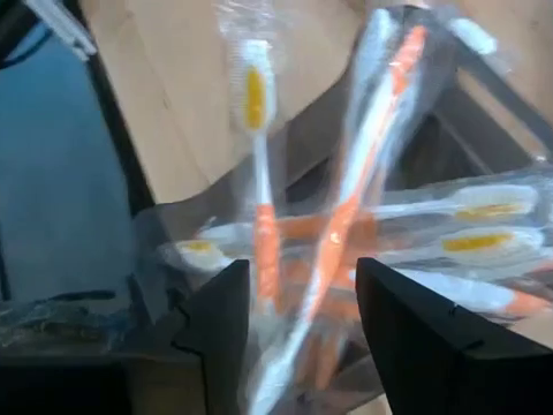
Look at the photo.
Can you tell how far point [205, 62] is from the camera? Roughly 321 millimetres from the viewpoint.
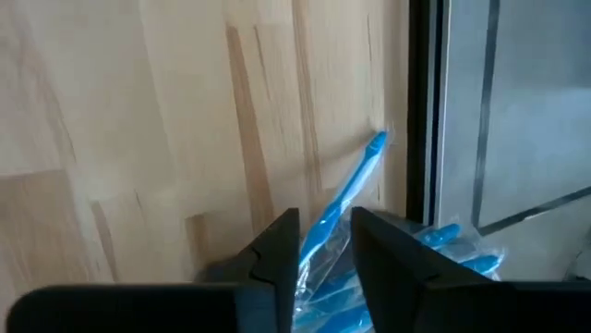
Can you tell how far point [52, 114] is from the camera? Roughly 151 millimetres from the viewpoint.
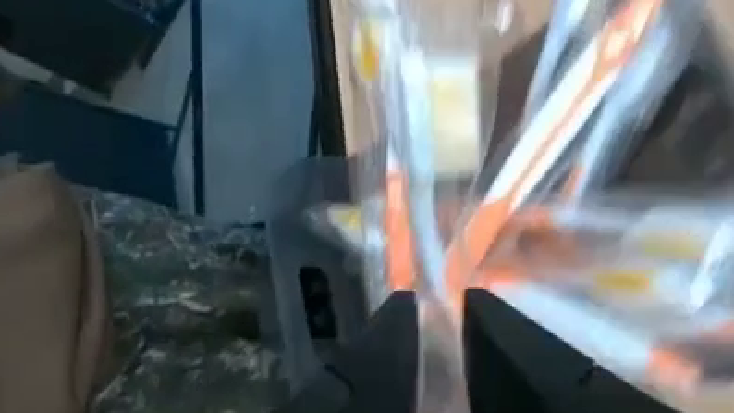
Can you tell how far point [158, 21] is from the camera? Roughly 2719 millimetres from the viewpoint.
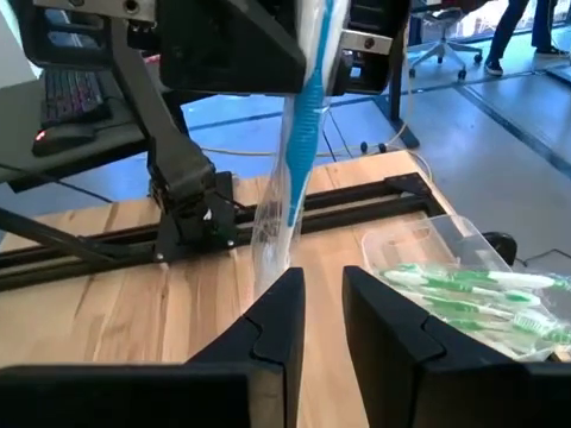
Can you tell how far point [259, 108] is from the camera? Roughly 3242 millimetres from the viewpoint.
